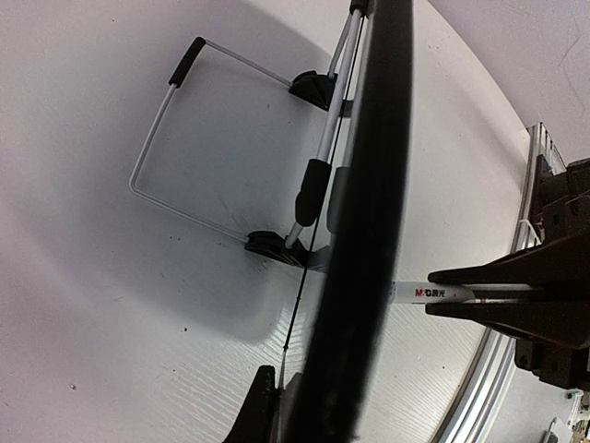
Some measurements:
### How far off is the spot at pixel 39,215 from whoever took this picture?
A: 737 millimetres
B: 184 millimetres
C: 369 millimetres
B

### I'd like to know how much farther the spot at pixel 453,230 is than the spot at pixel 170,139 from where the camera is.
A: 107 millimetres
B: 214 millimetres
A

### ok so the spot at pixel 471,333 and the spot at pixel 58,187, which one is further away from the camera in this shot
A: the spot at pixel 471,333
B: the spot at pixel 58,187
A

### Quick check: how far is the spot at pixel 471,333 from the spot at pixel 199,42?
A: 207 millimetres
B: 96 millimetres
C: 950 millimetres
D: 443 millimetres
D

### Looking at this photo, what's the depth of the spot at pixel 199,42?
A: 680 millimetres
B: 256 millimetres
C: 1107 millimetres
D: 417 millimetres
B

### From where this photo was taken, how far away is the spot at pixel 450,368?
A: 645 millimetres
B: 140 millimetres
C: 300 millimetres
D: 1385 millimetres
C

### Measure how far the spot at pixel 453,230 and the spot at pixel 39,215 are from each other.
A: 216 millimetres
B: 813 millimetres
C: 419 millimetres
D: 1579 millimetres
C

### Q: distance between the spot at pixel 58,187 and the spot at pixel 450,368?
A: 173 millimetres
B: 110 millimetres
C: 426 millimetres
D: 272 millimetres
C

